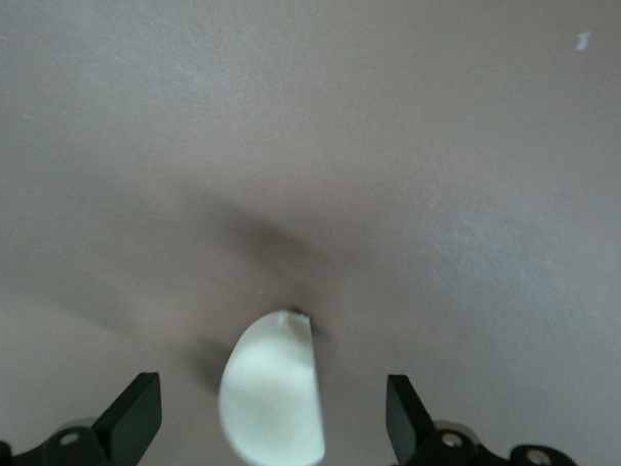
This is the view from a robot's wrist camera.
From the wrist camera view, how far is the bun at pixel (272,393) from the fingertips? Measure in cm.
0.4cm.
